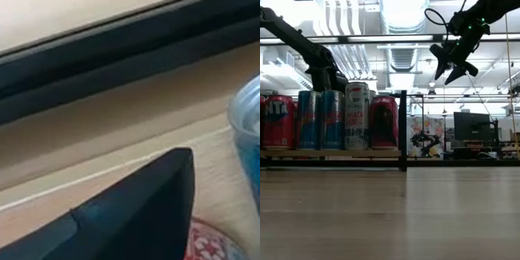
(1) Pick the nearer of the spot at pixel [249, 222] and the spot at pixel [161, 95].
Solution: The spot at pixel [249, 222]
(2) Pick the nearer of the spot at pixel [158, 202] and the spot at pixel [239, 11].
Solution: The spot at pixel [158, 202]
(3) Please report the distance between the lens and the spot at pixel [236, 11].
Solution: 15.8 centimeters
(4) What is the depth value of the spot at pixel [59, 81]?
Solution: 17.6 centimeters
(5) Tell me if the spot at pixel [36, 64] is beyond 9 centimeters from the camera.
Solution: Yes
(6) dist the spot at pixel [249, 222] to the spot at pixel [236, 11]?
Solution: 6.8 centimeters
